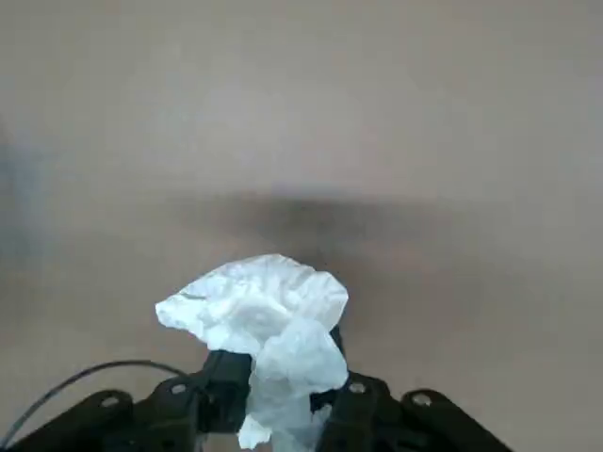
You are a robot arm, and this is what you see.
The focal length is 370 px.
Question: Distance of the spot at pixel column 269, row 163 from the lens in centimeters?
Answer: Close to 26.2 cm.

Question: Distance of the spot at pixel column 99, row 121 from the lens in centimeters?
Answer: Close to 25.4 cm.

Question: Distance of the spot at pixel column 189, row 205 from the lens in centimeters?
Answer: Close to 26.6 cm.

Question: Distance of the spot at pixel column 313, row 113 from the lens in centimeters?
Answer: Close to 25.8 cm.

Question: Distance of the spot at pixel column 426, row 321 from the lens in centimeters?
Answer: Close to 28.6 cm.

Question: Distance of the spot at pixel column 333, row 31 from the lens in centimeters?
Answer: Close to 24.9 cm.

Question: The spot at pixel column 34, row 236: less than 46 cm from camera?
Answer: yes

Question: how far the spot at pixel column 34, row 236 from the spot at pixel column 333, row 31
Use centimeters.
Answer: I get 26.1 cm.

